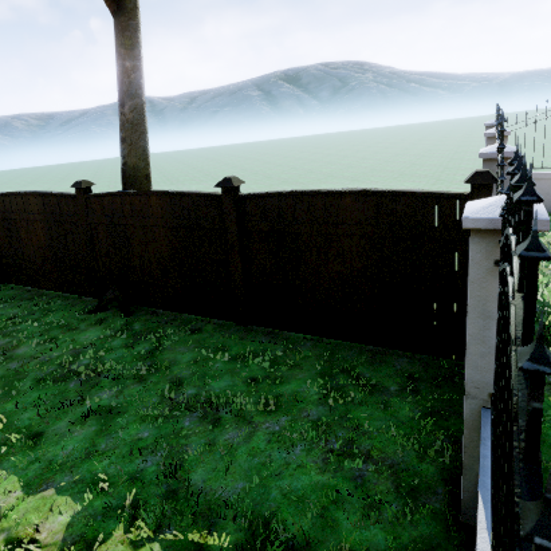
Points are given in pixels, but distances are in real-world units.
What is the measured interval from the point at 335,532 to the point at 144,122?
6376 mm

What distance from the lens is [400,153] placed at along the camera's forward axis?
96.7 ft

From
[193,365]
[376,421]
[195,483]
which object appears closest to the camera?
[195,483]

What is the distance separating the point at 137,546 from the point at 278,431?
1.59m

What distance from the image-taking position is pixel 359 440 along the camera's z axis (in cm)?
432

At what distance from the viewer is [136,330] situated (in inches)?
263

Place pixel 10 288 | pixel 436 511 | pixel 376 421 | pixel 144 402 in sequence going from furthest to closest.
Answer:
pixel 10 288 → pixel 144 402 → pixel 376 421 → pixel 436 511

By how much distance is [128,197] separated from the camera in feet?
22.2

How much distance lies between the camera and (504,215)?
2118 mm

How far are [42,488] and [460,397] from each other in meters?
4.16

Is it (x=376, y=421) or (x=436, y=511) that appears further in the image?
(x=376, y=421)

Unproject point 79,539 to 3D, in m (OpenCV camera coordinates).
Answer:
(-1.54, 2.02, 3.47)

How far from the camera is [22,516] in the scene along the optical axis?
367 cm

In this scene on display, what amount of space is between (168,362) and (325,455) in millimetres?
2440

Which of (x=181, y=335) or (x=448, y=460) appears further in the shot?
(x=181, y=335)

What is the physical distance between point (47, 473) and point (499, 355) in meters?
4.00

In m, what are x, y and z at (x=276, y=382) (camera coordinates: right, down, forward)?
(-0.01, 1.22, 5.22)

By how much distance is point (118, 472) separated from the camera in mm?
4069

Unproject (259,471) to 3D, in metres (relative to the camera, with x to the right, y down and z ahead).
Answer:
(-0.17, 1.70, 4.02)

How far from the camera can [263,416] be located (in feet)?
15.3

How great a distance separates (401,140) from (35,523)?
41.6 metres

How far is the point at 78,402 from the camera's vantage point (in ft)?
16.6
